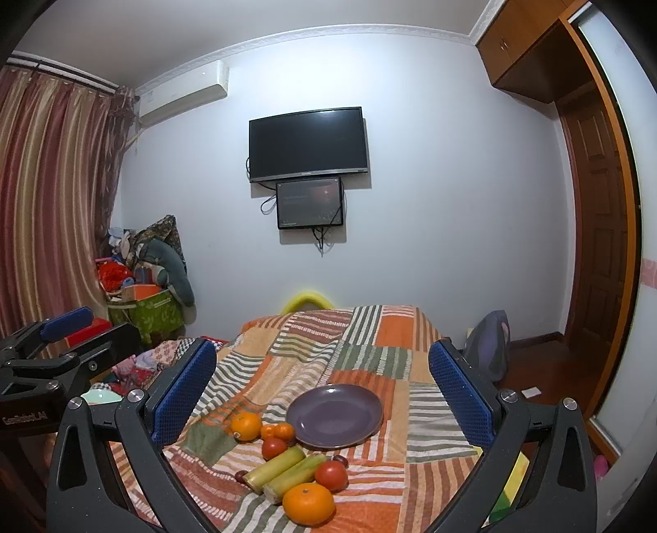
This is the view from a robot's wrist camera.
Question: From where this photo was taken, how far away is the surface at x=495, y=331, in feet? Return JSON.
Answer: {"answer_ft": 4.1}

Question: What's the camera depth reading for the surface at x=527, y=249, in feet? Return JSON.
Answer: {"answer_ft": 4.5}

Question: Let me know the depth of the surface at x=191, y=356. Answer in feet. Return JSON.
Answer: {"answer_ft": 0.3}

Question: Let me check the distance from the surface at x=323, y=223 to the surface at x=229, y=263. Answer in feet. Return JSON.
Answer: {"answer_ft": 2.3}

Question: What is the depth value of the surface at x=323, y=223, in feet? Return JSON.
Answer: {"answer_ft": 4.8}

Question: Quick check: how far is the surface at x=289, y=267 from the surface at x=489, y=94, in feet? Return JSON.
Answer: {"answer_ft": 6.4}

